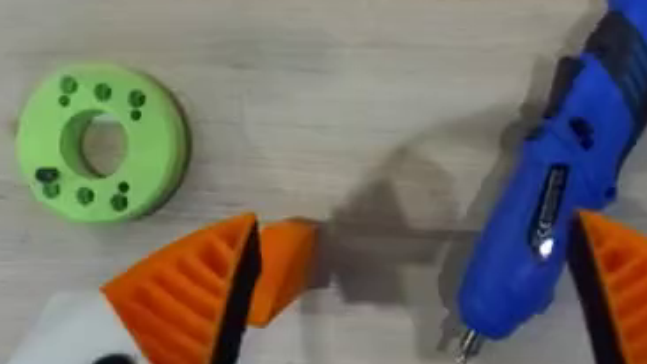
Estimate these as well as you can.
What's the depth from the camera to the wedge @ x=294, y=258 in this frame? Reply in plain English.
Looking through the camera, the wedge @ x=294, y=258 is about 32 cm away.
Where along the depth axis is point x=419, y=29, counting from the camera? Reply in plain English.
Point x=419, y=29 has a depth from the camera of 36 cm.
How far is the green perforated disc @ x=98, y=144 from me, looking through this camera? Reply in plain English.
The distance between the lens and the green perforated disc @ x=98, y=144 is 39 cm.
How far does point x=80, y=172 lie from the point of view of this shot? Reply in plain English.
Measured from the camera, point x=80, y=172 is 38 cm away.
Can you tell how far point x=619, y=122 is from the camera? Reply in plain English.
The z-distance from the camera to point x=619, y=122 is 31 cm.
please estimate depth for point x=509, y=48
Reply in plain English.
Point x=509, y=48 has a depth from the camera of 35 cm.
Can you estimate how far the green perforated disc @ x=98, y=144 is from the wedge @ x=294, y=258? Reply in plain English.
Going straight from the wedge @ x=294, y=258 to the green perforated disc @ x=98, y=144 covers 15 cm.
